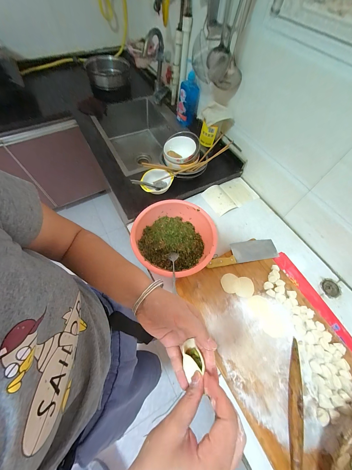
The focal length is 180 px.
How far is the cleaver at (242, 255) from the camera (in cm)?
67.5
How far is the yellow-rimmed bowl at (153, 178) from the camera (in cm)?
74.6
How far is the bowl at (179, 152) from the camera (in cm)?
76.1
